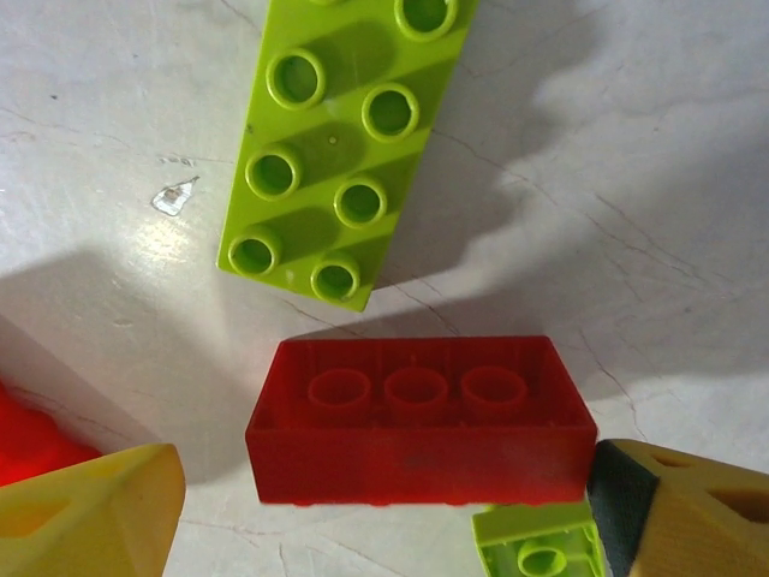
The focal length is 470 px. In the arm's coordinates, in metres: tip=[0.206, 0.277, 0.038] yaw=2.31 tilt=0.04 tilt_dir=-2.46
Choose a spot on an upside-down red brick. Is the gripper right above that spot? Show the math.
Upside-down red brick: pixel (422, 414)
Spot straight below the gripper: (386, 468)
Offset right in the picture ≈ 0.007 m
Offset up in the picture ≈ 0.011 m
Picture right, in the arm's axes = (cos(yaw), sin(yaw)) = (cos(2.31), sin(2.31)) = (-0.674, 0.739)
Picture up, in the arm's axes = (-sin(yaw), cos(yaw)) = (-0.739, -0.674)
Move = offset right × picture right + offset up × picture up = 0.007 × (-0.674, 0.739) + 0.011 × (-0.739, -0.674) = (-0.013, -0.002) m
Target = tip + move = (0.206, 0.277) + (-0.013, -0.002) = (0.193, 0.275) m
Length of the move = √((-0.013)² + (-0.002)²) = 0.013 m
Lined up (within 0.02 m)? 0.013 < 0.02, so yes
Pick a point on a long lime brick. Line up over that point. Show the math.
Long lime brick: pixel (341, 146)
Spot straight below the gripper: (386, 468)
Offset right in the picture ≈ -0.007 m
Offset up in the picture ≈ 0.059 m
Picture right, in the arm's axes = (cos(yaw), sin(yaw)) = (cos(2.31), sin(2.31)) = (-0.674, 0.739)
Picture up, in the arm's axes = (-sin(yaw), cos(yaw)) = (-0.739, -0.674)
Move = offset right × picture right + offset up × picture up = -0.007 × (-0.674, 0.739) + 0.059 × (-0.739, -0.674) = (-0.039, -0.045) m
Target = tip + move = (0.206, 0.277) + (-0.039, -0.045) = (0.167, 0.232) m
Length of the move = √((-0.039)² + (-0.045)²) = 0.060 m
Lined up before moving (within 0.02 m)? 0.060 ≥ 0.02, so no
